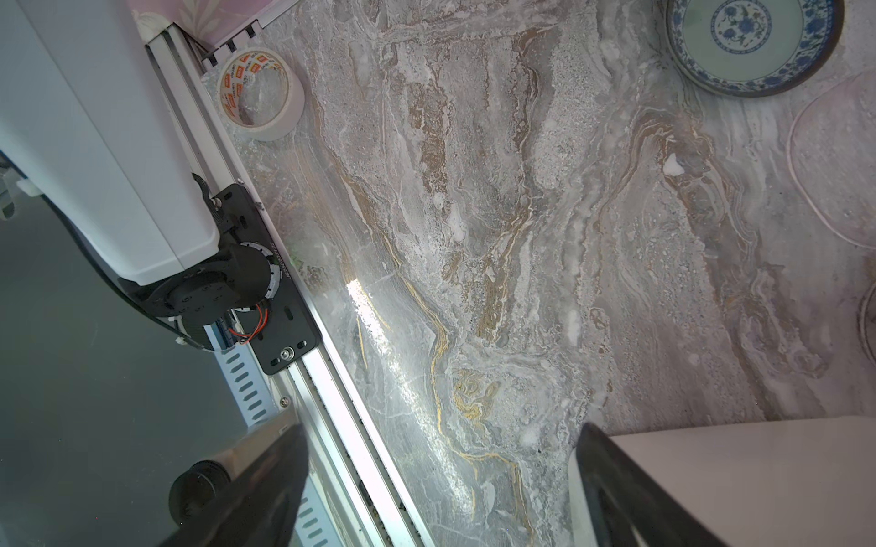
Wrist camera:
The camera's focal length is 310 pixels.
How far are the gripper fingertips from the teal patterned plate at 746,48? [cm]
It's 44.5 centimeters.
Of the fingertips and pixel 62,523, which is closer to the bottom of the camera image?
Pixel 62,523 is nearer the bottom of the camera image than the fingertips.
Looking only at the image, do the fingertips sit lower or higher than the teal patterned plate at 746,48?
The fingertips are lower in the image.
